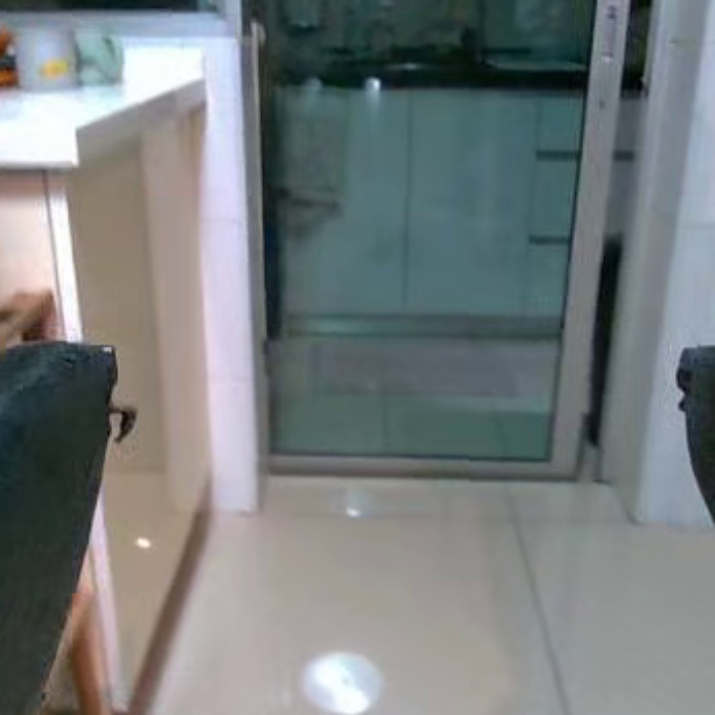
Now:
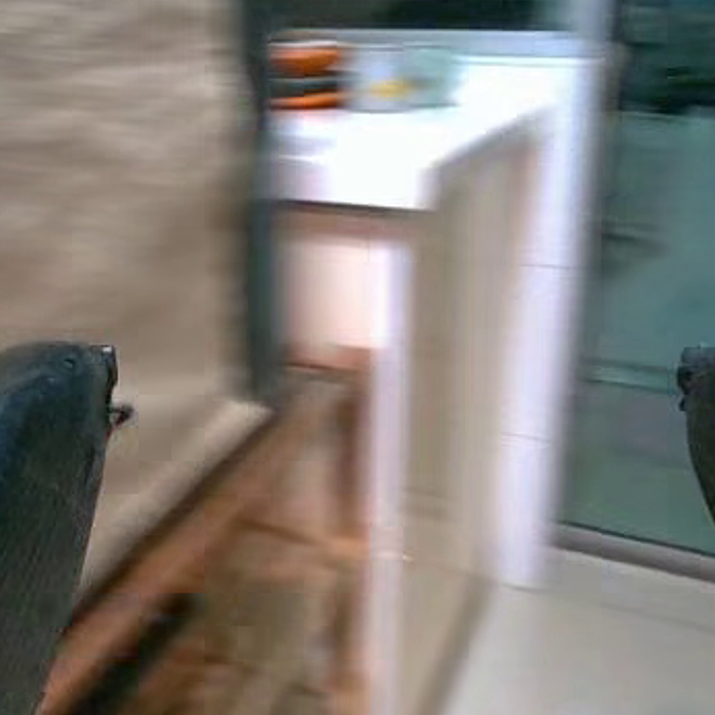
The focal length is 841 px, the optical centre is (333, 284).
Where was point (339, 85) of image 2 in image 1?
[10, 65]
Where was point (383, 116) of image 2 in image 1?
[52, 93]
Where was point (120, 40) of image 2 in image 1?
out of view
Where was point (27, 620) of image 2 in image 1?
on the gripper
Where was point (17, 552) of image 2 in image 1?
on the gripper
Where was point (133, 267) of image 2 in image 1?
out of view
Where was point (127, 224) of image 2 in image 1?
out of view
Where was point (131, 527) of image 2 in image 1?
out of view
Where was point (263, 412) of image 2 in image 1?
out of view
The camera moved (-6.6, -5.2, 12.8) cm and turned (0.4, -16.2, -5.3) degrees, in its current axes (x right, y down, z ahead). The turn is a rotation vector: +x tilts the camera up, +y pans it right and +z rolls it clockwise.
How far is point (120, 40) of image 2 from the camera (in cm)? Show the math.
In image 1: out of view, so can't triangulate
Estimated depth ≈ 37.9 cm
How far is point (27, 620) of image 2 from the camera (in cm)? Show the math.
In image 1: it moves with the camera, so can't triangulate
Estimated depth ≈ 7.2 cm
